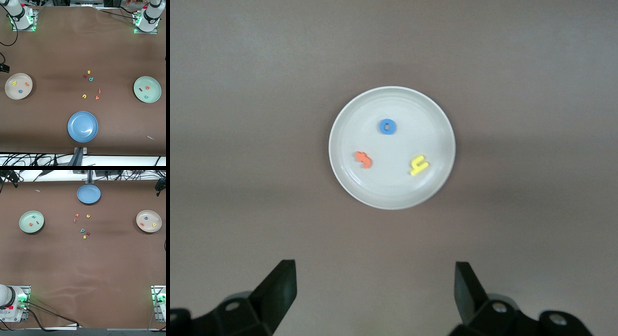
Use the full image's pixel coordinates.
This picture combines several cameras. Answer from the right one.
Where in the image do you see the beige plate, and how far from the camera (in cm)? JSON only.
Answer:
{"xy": [345, 175], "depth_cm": 44.6}

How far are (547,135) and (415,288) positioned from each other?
0.37 metres

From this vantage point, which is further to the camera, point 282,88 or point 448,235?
point 448,235

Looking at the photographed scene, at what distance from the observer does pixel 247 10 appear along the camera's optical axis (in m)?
0.39

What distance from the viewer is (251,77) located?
0.41 meters

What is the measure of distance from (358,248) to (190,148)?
33.1cm

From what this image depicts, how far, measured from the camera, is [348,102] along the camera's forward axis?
0.40 meters

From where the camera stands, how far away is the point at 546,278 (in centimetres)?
52.8

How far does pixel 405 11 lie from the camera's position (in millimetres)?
392

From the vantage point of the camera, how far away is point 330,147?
1.380 feet

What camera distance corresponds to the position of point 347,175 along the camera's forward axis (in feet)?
1.47

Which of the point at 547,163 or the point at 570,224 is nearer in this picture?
the point at 547,163

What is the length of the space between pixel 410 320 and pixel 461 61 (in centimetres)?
50.0

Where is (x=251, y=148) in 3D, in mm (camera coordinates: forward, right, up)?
(445, -239, 34)

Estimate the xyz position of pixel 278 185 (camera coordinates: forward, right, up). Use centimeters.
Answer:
(46.4, -20.2, -2.9)

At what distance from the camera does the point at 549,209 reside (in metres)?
0.49

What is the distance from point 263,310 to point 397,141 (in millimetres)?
350

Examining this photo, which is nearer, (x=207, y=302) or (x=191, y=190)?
(x=191, y=190)
